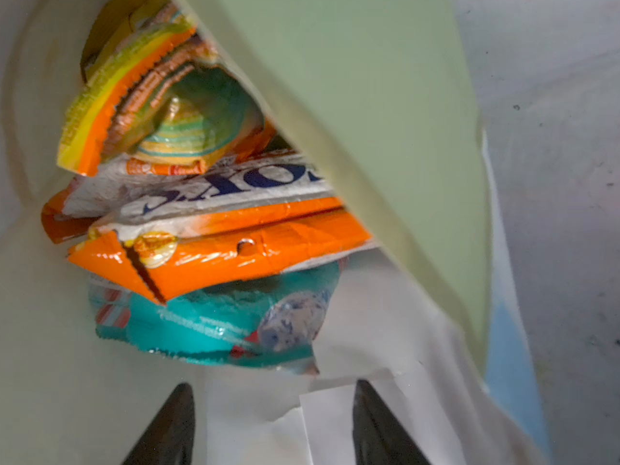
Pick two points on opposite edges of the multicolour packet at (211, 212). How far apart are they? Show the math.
True span ≈ 3.0 cm
Edges: (202, 175), (229, 281)
Span in pixels = √((229 − 202)² + (281 − 175)²) = 109 px
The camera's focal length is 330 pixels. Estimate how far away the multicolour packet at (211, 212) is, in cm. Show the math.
Depth = focal length × true span / span in pixels = 330 × 3.0 / 109 = 9.1 cm
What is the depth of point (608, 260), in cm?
13.4
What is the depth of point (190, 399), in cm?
8.9
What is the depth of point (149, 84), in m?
0.083
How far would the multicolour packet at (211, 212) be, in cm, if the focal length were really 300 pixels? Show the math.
Depth = focal length × true span / span in pixels = 300 × 3.0 / 109 = 8.3 cm
